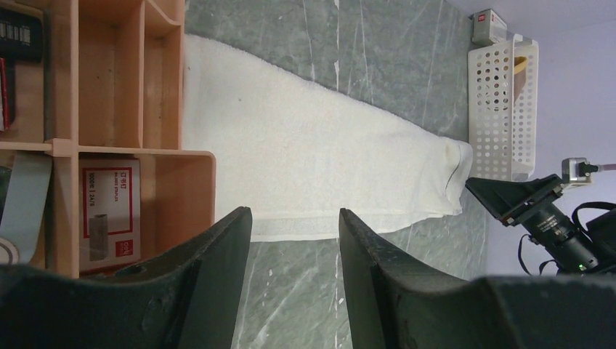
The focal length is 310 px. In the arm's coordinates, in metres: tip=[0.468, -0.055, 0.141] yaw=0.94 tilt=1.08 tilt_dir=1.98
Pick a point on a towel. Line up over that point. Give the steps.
Towel: at (317, 154)
Spot straight below the gripper: (183, 194)
Offset right in the picture ≈ 0.149 m
Offset up in the picture ≈ 0.037 m
Picture right, in the arm's axes = (cos(yaw), sin(yaw)) = (cos(0.94), sin(0.94)) = (0.590, 0.808)
Picture up, in the arm's axes = (-sin(yaw), cos(yaw)) = (-0.808, 0.590)
Move = offset right × picture right + offset up × picture up = 0.149 × (0.590, 0.808) + 0.037 × (-0.808, 0.590) = (0.058, 0.142) m
Target = tip + move = (0.468, -0.055) + (0.058, 0.142) = (0.526, 0.087) m
Distance to move = √(0.058² + 0.142²) = 0.153 m
Lined up before moving (within 0.02 m)? 0.153 ≥ 0.02, so no
